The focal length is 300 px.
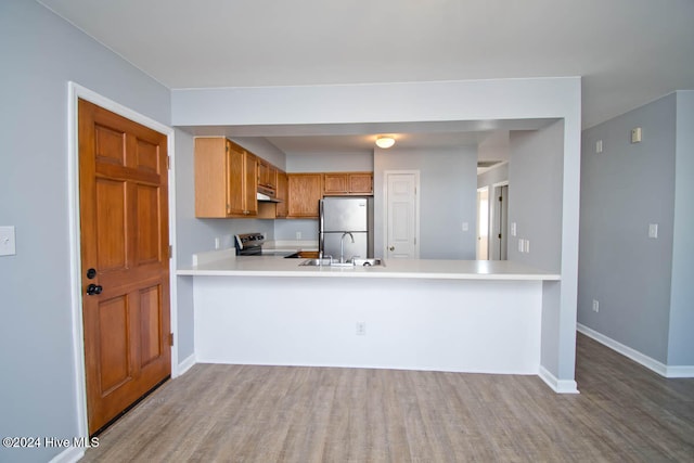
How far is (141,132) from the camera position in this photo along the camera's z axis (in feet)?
6.91

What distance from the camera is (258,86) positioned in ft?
7.75

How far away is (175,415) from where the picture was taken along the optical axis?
199cm

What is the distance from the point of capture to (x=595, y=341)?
3242mm

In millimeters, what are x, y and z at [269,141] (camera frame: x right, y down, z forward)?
(-1059, -1229, 4039)

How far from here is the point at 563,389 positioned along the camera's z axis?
227 centimetres

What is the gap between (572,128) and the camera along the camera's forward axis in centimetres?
220

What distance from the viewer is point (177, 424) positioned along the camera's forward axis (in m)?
1.91

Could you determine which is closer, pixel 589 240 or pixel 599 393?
pixel 599 393

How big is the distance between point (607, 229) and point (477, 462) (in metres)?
2.81

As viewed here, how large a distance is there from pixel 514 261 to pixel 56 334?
3.40 m

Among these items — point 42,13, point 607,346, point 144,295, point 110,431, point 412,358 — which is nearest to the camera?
point 42,13

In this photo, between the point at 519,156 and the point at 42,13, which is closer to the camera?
the point at 42,13

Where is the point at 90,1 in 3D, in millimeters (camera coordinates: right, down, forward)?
(-1265, -1134, 1459)

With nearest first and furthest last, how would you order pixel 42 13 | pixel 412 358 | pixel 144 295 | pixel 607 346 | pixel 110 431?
pixel 42 13 < pixel 110 431 < pixel 144 295 < pixel 412 358 < pixel 607 346

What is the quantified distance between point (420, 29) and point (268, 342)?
8.70ft

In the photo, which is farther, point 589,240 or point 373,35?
point 589,240

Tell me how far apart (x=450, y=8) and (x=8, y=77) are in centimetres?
209

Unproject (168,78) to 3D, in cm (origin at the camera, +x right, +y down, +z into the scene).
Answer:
(-135, -116, 224)

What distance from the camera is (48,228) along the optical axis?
1.50m

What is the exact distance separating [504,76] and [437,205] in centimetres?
253

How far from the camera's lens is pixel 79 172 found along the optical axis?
164cm

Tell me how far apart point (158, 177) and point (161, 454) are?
181 cm
